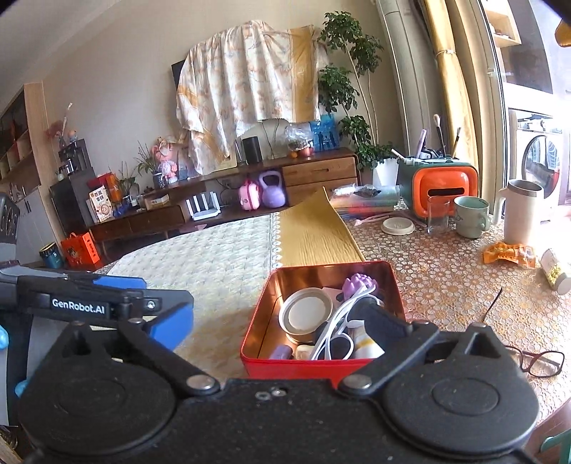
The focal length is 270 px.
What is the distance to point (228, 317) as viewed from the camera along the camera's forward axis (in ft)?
1.392

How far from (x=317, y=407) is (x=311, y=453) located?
0.013 m

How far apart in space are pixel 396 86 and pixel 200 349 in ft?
6.309

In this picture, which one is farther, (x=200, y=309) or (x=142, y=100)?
(x=142, y=100)

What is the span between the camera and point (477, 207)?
0.483 metres

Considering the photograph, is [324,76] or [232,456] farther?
[324,76]

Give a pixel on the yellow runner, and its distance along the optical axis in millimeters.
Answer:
(314,236), 637 millimeters

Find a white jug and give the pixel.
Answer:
(521, 214)

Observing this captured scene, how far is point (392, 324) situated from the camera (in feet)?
0.307

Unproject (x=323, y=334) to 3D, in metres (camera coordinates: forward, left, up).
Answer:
(0.278, -0.047, -0.100)

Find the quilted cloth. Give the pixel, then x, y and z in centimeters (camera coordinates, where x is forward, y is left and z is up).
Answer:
[214, 257], at (64.0, 16.2, -3.3)

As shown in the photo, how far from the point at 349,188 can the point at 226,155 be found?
1.486 m

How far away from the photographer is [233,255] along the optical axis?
63.5 cm

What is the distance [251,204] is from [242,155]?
0.451 metres

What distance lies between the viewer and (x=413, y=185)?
1.782 feet

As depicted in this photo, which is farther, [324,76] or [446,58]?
[324,76]

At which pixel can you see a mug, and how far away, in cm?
[471, 216], 44.7 cm

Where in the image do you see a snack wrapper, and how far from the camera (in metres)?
(507, 253), 0.365 metres

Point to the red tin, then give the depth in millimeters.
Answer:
(321,364), 235 millimeters

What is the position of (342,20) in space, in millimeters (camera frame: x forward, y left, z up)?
(1245, -406, 1456)

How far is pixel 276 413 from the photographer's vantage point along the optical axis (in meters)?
0.048

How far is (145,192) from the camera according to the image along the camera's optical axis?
2.177m

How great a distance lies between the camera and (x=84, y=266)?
2.159 m
